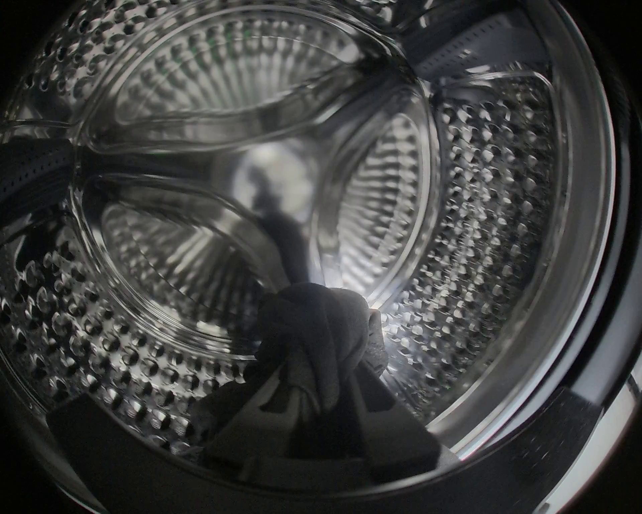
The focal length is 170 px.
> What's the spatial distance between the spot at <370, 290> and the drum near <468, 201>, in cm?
~20.8 centimeters
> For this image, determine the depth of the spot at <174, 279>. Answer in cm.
~17.5 centimeters
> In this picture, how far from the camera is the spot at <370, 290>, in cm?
~29.3 centimeters
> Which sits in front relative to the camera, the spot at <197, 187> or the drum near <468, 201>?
The spot at <197, 187>
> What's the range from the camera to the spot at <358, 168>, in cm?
~18.9 centimeters
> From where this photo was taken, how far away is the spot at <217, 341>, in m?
~0.205 meters
